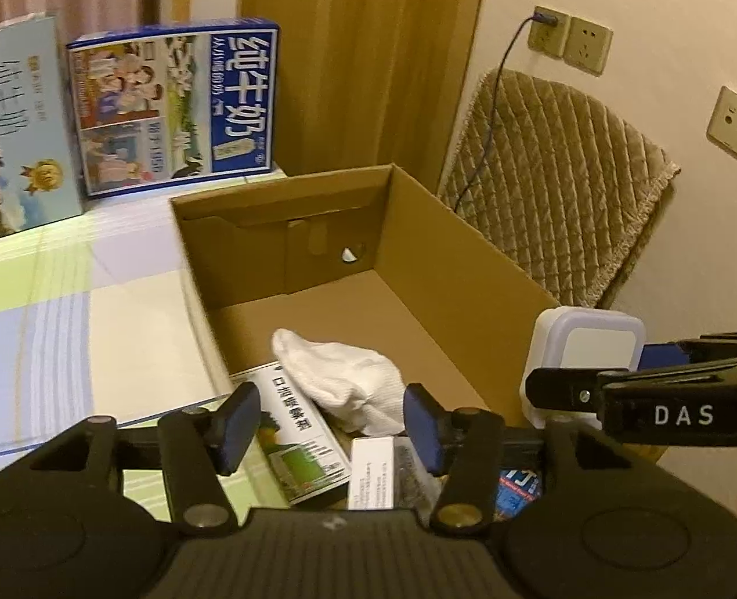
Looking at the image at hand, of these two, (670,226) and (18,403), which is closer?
(18,403)

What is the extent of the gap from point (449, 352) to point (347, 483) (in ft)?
0.581

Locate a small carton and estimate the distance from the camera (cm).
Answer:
[299, 435], 28.5 cm

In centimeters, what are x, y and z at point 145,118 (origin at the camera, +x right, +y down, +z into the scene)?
(-28.6, -23.5, 47.5)

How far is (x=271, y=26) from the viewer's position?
0.474 metres

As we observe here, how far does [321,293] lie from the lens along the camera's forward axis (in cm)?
44.2

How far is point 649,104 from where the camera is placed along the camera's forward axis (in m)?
0.539

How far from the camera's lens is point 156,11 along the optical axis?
3.303 ft

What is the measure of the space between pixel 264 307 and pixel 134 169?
302 mm

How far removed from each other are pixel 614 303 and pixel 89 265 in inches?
32.52

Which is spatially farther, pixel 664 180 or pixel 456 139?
pixel 456 139

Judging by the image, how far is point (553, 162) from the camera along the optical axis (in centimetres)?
67.2

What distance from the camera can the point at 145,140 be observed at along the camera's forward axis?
495 mm

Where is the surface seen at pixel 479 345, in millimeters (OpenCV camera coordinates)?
(95, 39, 363)

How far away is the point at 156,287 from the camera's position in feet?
1.354

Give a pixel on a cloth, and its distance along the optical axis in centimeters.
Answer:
[339, 377], 28.8 centimeters

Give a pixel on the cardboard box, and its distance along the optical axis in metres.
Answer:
(461,267), 0.357 metres

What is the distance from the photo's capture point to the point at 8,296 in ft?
1.164

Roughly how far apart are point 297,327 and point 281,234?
0.089 metres

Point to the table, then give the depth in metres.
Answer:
(26,336), 0.328 metres

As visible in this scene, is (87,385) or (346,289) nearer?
(87,385)
